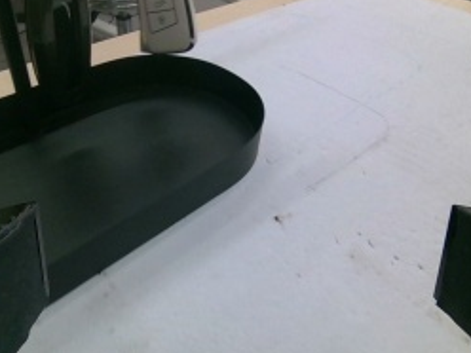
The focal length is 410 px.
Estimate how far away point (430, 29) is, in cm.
50.9
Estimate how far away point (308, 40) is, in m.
0.469
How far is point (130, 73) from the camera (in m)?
0.356
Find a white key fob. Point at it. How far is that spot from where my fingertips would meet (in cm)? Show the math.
Where the fingertips would meet: pixel (234, 224), depth ≈ 11.4 cm
White key fob: pixel (158, 18), depth ≈ 29.0 cm
Ahead = object depth − fingertip depth = 29.0 − 11.4 = 17.6 cm
Right of the fingertips ≈ -3.9 cm
Down from the fingertips ≈ -13.4 cm
Total distance = √(ahead² + right² + down²) = √(17.6² + (-3.9)² + (-13.4)²) = 22.5 cm
